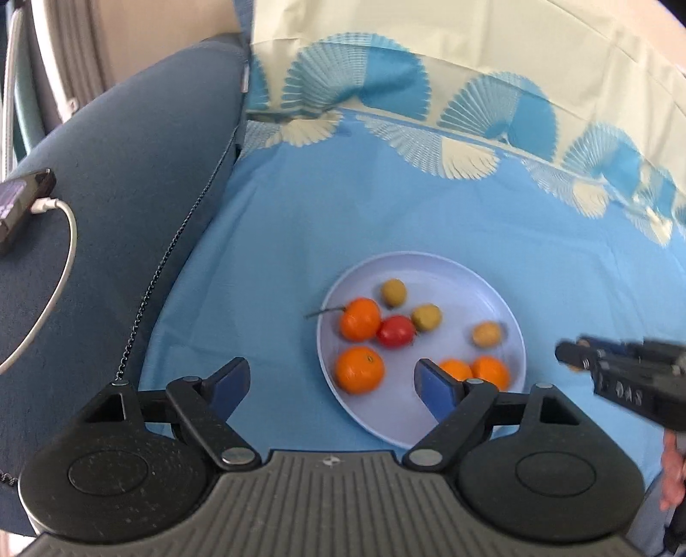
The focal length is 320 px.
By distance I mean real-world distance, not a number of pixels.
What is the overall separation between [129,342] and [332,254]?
0.714 ft

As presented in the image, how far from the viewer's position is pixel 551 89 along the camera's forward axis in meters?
0.423

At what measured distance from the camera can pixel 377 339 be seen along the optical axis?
27.3 centimetres

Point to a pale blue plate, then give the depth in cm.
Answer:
(457, 300), 30.6 cm

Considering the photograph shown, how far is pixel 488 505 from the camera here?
0.139ft

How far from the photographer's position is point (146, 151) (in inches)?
9.44

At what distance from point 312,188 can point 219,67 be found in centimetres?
25.4

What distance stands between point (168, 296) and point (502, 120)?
611mm

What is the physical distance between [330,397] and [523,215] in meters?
0.392

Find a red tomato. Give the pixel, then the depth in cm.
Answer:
[395,330], 26.2 cm

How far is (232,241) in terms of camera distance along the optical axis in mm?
323

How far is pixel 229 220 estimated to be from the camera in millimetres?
333

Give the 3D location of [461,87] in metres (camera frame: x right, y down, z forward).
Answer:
(0.223, -0.351, 0.450)

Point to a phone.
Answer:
[20, 201]

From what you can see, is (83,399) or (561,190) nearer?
(83,399)

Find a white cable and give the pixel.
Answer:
(70, 259)

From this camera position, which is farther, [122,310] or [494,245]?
[494,245]

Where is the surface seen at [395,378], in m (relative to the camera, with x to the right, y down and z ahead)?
(0.051, 0.077, 0.257)

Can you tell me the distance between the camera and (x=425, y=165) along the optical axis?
45.3 centimetres

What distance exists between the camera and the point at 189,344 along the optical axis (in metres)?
0.249

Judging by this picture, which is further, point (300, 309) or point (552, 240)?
point (552, 240)
